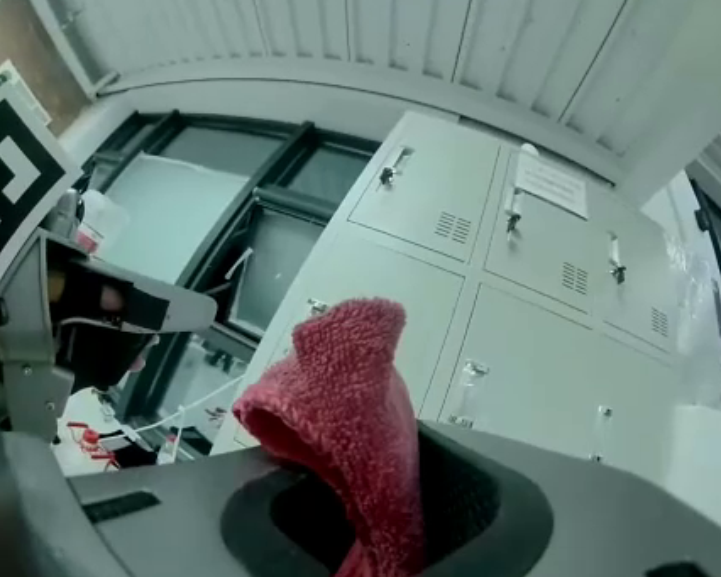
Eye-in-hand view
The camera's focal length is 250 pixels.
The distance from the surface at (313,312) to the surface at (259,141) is 216.2 centimetres.
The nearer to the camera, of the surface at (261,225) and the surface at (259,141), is the surface at (261,225).
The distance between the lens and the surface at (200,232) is 157.7 centimetres.
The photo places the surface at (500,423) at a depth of 34.9 centimetres.
